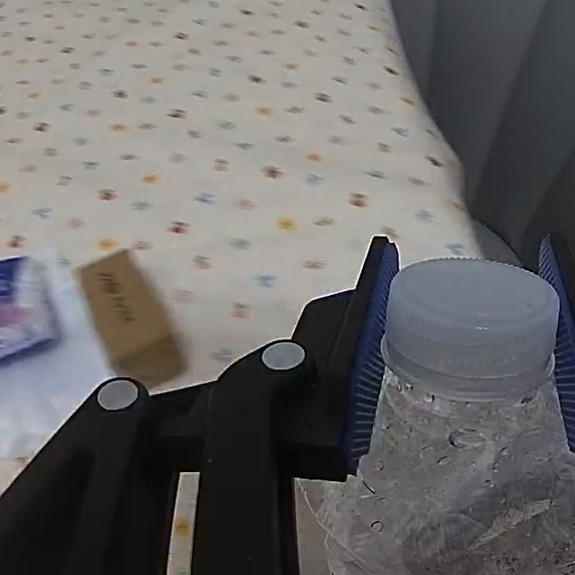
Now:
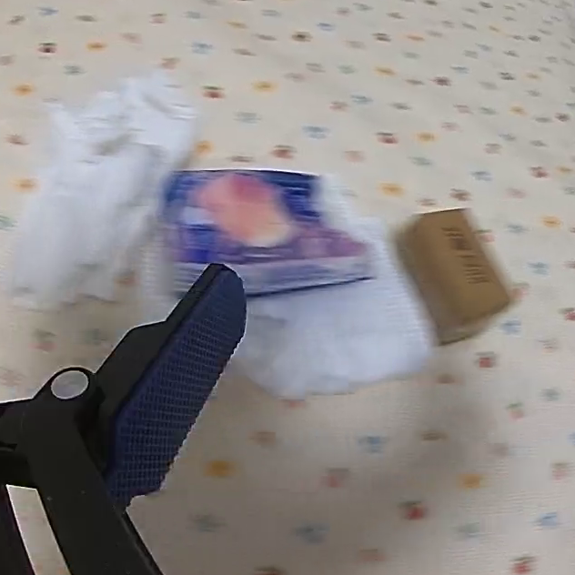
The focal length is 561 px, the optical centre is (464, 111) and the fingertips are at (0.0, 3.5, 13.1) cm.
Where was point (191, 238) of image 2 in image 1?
out of view
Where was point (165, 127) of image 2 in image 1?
out of view
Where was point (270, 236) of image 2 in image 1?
out of view
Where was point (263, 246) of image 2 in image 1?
out of view
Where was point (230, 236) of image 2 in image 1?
out of view
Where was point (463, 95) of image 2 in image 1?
[200, 120]
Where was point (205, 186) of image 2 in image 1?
out of view
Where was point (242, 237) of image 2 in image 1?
out of view
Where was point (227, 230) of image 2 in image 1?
out of view
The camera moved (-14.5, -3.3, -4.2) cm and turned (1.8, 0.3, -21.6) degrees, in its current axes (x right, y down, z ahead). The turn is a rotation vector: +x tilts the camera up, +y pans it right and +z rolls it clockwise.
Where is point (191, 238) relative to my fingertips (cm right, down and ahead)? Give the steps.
Same point in image 1: out of view, so can't triangulate
Depth ≈ 15.6 cm
Right of the camera ≈ -8.5 cm
Down from the camera ≈ 4.0 cm
Offset = (right, down, depth) - fingertips = (-8.5, 4.0, 15.6) - (0.0, 3.5, 13.1) = (-8.5, 0.5, 2.5) cm
Would closing now pinch that exact spot? no
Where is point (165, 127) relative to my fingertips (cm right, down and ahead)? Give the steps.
Same point in image 1: out of view, so can't triangulate
Depth ≈ 20.6 cm
Right of the camera ≈ -12.2 cm
Down from the camera ≈ 0.7 cm
Offset = (right, down, depth) - fingertips = (-12.2, 0.7, 20.6) - (0.0, 3.5, 13.1) = (-12.2, -2.8, 7.5) cm
Would closing now pinch that exact spot? no
